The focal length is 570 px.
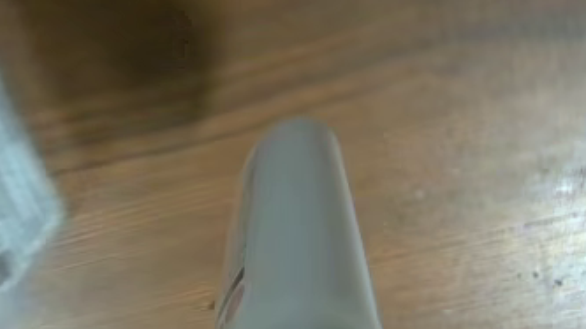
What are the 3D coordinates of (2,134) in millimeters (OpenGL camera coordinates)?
(-104, 11, -200)

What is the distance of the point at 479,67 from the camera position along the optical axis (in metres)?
0.216

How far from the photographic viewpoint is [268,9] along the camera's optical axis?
0.682 ft

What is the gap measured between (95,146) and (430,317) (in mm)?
165

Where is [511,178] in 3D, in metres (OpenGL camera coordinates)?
(0.087, -0.006, -0.233)

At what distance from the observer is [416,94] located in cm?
22.0

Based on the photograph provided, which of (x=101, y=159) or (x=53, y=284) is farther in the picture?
(x=53, y=284)

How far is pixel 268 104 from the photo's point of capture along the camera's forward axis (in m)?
0.222

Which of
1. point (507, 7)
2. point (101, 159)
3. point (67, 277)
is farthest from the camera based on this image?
point (67, 277)

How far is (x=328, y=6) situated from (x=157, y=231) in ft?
0.382

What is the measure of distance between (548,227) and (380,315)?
81 millimetres

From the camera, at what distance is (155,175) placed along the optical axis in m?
0.233

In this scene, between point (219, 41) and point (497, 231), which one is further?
point (497, 231)

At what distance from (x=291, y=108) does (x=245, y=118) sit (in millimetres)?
18

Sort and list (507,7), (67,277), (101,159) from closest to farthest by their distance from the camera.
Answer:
(507,7)
(101,159)
(67,277)

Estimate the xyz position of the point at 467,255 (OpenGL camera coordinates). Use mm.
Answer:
(75, -40, -247)

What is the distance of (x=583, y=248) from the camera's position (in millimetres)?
246

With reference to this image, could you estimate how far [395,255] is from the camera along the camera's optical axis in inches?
9.75

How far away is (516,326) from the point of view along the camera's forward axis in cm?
26.2

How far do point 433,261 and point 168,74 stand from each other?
5.35 inches

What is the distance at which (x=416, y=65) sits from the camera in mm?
216

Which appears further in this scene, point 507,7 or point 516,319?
point 516,319

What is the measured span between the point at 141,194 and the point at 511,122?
0.150 m
